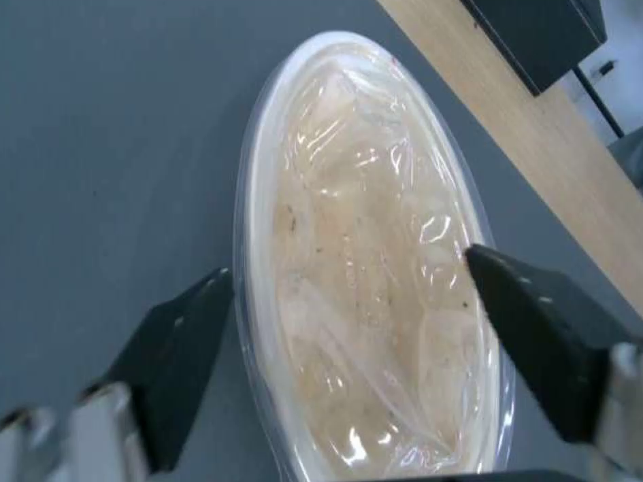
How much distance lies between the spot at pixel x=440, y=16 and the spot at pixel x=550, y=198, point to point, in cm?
I'd say 22.7 cm.
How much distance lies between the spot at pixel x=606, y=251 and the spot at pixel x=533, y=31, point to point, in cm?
I'd say 25.9 cm.
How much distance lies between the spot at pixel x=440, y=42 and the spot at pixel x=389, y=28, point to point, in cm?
I'd say 9.9 cm.
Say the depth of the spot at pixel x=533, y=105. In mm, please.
It's 483 mm away.
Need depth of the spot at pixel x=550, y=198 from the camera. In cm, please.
I'd say 42.7 cm.
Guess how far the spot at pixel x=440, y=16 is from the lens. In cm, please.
I'd estimate 41.2 cm.
